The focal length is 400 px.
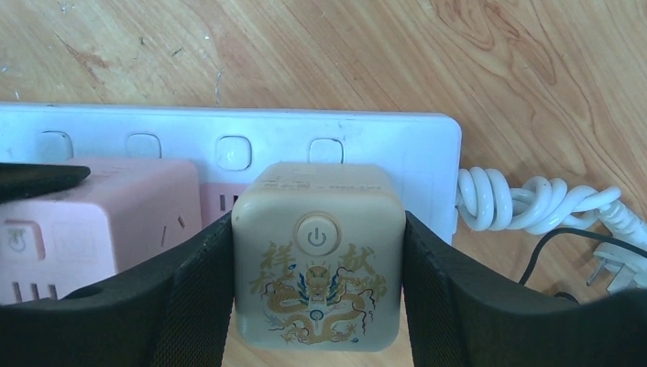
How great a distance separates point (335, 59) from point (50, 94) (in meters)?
0.151

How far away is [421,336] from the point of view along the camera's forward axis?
10.1 centimetres

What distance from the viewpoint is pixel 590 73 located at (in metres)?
0.191

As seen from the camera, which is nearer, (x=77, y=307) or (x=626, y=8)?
(x=77, y=307)

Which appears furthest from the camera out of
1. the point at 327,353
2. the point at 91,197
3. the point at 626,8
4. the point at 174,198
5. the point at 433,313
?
the point at 327,353

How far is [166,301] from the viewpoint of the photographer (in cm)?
7.9

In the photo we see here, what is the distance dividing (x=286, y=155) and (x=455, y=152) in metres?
0.075

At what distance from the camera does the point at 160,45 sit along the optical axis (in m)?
0.200

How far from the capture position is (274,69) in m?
0.199

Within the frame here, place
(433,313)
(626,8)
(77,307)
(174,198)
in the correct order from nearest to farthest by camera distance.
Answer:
1. (77,307)
2. (433,313)
3. (174,198)
4. (626,8)

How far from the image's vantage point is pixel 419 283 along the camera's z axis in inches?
4.05

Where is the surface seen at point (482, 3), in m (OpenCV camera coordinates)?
(0.078, -0.088, 0.186)

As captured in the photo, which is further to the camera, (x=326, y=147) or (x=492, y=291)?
(x=326, y=147)

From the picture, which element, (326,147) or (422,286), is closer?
(422,286)

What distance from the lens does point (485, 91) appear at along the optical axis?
0.196 metres

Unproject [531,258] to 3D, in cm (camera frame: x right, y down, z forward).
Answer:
(11.6, 4.2, 21.7)

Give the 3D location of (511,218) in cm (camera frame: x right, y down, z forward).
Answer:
(8.6, 1.6, 17.8)

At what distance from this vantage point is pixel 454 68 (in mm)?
194

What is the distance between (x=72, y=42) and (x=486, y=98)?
0.214 meters

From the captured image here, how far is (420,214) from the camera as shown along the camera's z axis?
17.7 cm

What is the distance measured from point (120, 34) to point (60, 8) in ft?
0.106

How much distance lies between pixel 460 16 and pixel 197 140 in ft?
0.460

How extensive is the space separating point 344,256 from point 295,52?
0.117 m
